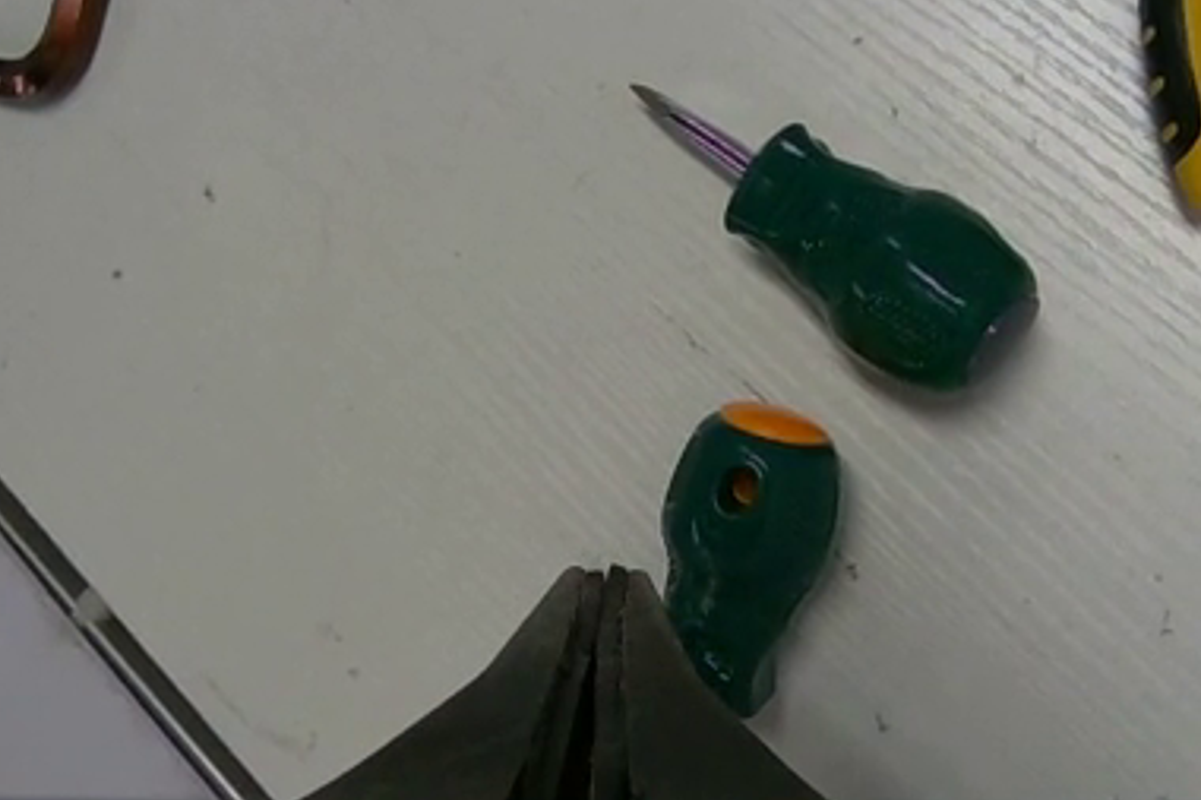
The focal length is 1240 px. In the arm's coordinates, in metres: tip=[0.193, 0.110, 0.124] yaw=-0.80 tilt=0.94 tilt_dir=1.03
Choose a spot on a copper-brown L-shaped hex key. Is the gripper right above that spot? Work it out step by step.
Copper-brown L-shaped hex key: at (48, 71)
Going straight down, the gripper lands at: (781, 556)
Error right in the image ~ -0.200 m
Error up in the image ~ 0.119 m
Image right, in the arm's axes = (cos(yaw), sin(yaw)) = (cos(-0.80), sin(-0.80)) = (0.697, -0.717)
Image up, in the arm's axes = (-sin(yaw), cos(yaw)) = (0.717, 0.697)
Move = error right * image right + error up * image up = -0.200 * (0.697, -0.717) + 0.119 * (0.717, 0.697) = (-0.054, 0.226) m
Goal = tip + move = (0.193, 0.110) + (-0.054, 0.226) = (0.139, 0.336) m
Distance to move = sqrt((-0.054)**2 + 0.226**2) = 0.232 m
Lined up (within 0.02 m)? 0.232 >= 0.02, so no
